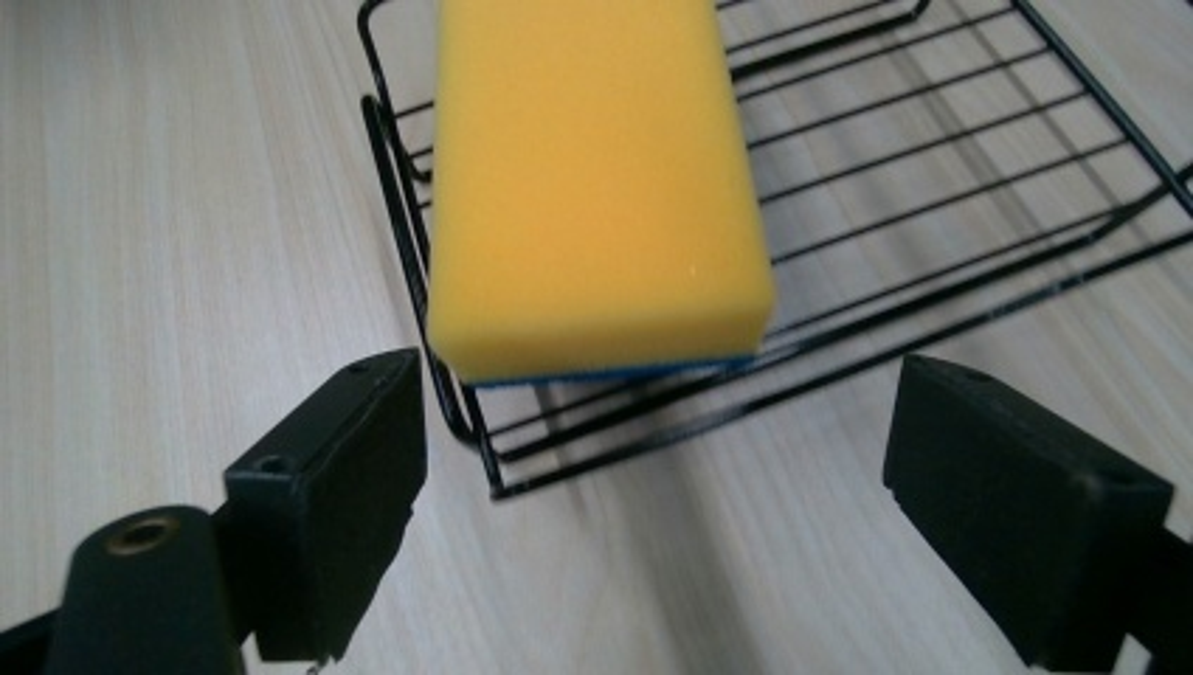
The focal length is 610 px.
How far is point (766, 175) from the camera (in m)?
0.207
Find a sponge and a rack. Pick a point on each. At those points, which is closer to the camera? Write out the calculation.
Sponge: pixel (592, 181), depth: about 12.8 cm
Rack: pixel (972, 181), depth: about 20.2 cm
Comparison: 12.8 < 20.2
Closer to the camera: sponge
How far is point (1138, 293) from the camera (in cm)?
18.3
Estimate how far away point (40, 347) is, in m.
0.205
